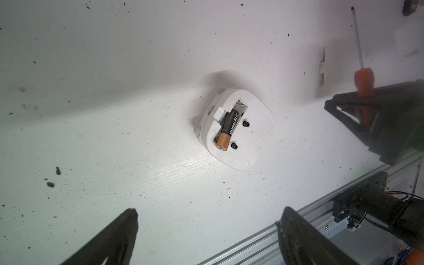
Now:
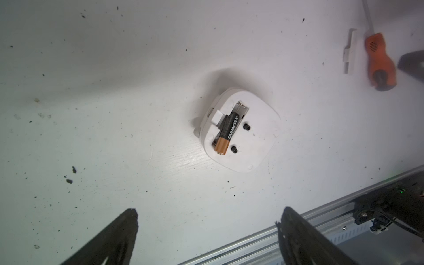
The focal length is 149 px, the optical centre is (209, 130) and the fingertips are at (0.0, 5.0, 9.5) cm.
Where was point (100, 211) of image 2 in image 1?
[84, 220]
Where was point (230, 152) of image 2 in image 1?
[230, 148]
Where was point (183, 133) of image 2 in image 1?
[182, 132]
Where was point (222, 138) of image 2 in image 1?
[224, 134]
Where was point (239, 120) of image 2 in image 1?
[238, 117]
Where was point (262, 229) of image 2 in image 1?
[254, 233]
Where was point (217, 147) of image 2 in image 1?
[219, 142]
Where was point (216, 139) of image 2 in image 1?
[217, 135]
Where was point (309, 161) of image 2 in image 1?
[295, 161]
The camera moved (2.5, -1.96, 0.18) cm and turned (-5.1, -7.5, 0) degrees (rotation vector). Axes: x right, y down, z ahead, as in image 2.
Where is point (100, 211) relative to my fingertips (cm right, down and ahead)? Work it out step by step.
Match in image 1: (84, 220)
Lens distortion: small
With the camera's turn undone = (84, 220) rotated by (5.1, 7.5, 0) degrees = (119, 196)
Disparity in x = 119 - 100 = 19 px
Pixels from centre = 119 - 209 = -90 px
Depth = (focal length * move right - pixels from centre * move ahead) / disparity = (149 * 2.5 - (-90) * 0.18) / 19 = (372.5 - (-16.2)) / 19 = 388.7 / 19 = 20.5 cm
Right of the camera: about -15.1 cm
Down from the camera: about 10.4 cm
Offset = (right, down, depth) - fingertips = (-15.1, 10.4, 20.5) - (0.0, 5.0, 9.5) = (-15.1, 5.4, 11.0) cm
Between the fingers? no
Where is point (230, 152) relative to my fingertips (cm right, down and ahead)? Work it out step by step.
Match in image 1: (230, 148)
Lens distortion: small
With the camera's turn undone = (230, 148) rotated by (5.1, 7.5, 0) degrees = (250, 135)
Disparity in x = 250 - 230 = 20 px
Pixels from centre = 250 - 209 = 41 px
Depth = (focal length * move right - pixels from centre * move ahead) / disparity = (149 * 2.5 - 41 * 0.18) / 20 = (372.5 - 7.38) / 20 = 365.12 / 20 = 18.3 cm
Right of the camera: about 2.6 cm
Down from the camera: about 2.4 cm
Offset = (right, down, depth) - fingertips = (2.6, 2.4, 18.3) - (0.0, 5.0, 9.5) = (2.6, -2.6, 8.8) cm
Between the fingers? no
